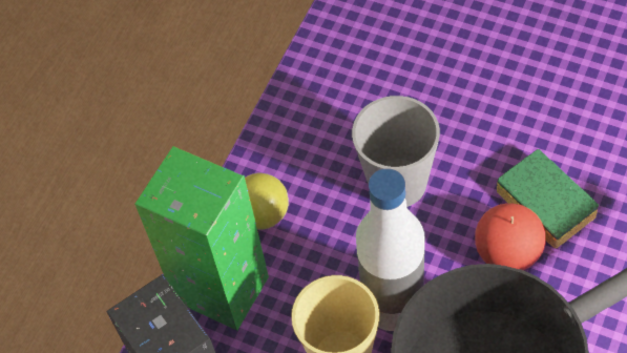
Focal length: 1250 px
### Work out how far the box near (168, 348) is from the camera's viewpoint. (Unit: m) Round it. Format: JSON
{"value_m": 1.1}

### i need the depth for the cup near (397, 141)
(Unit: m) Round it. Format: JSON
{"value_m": 1.3}

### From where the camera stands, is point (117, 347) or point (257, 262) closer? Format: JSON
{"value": "point (257, 262)"}

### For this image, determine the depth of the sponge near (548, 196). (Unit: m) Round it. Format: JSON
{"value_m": 1.2}

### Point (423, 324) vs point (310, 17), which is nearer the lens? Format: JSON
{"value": "point (423, 324)"}

